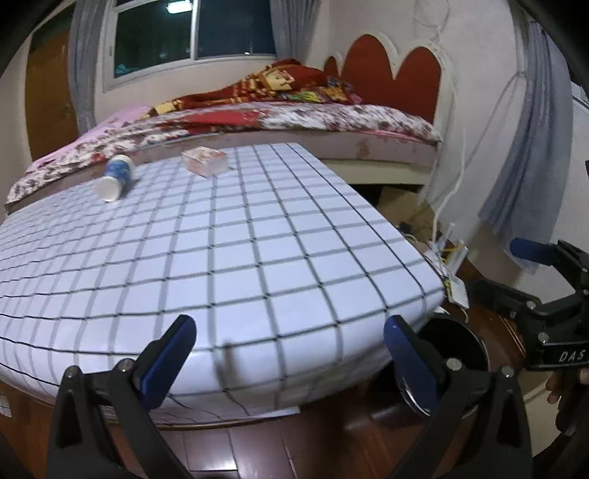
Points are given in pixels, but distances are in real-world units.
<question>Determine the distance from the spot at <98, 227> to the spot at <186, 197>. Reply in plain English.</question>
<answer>The segment joining the spot at <98, 227> and the spot at <186, 197> has a length of 15.7 cm.</answer>
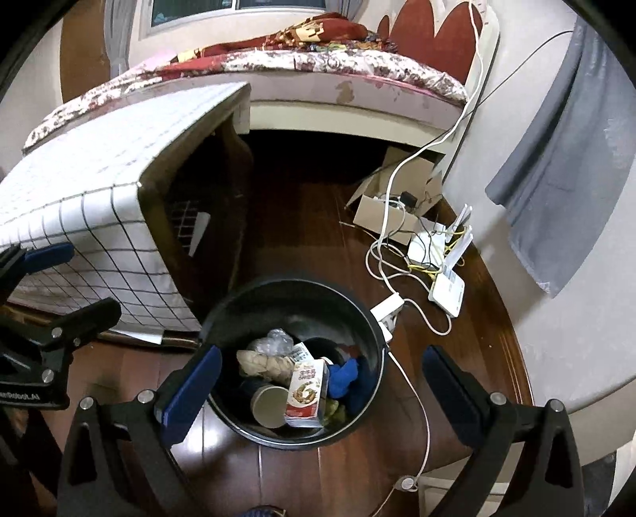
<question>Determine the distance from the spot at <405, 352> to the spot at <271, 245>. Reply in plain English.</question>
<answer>The segment joining the spot at <405, 352> and the spot at <271, 245> has a length of 47.2 cm.</answer>
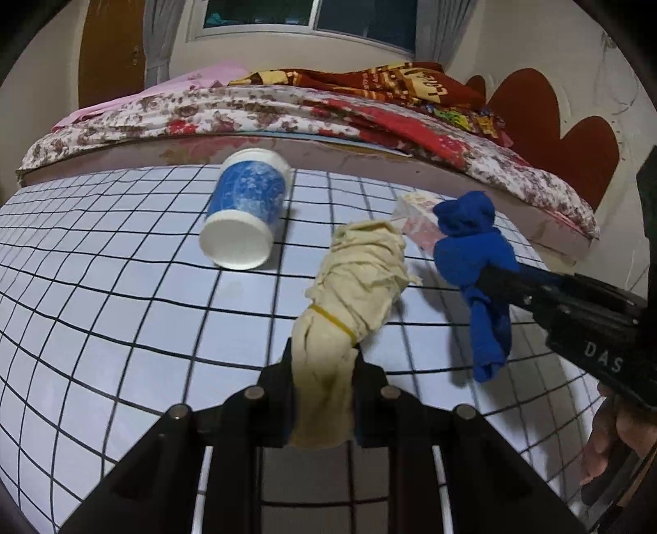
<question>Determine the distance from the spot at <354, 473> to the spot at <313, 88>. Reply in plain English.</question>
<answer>The segment joining the spot at <354, 473> and the spot at <313, 88> has a length of 122.9 cm.</answer>
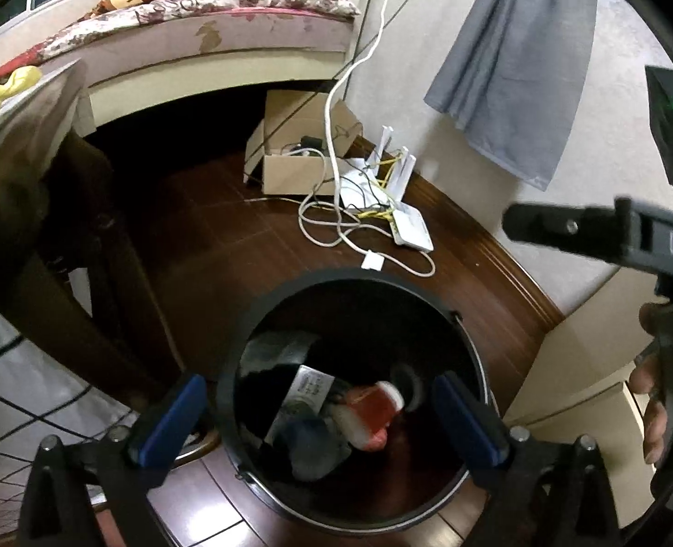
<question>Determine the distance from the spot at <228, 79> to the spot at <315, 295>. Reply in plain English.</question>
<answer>The segment joining the spot at <228, 79> and the spot at <315, 295> has a length of 59.3 cm.</answer>
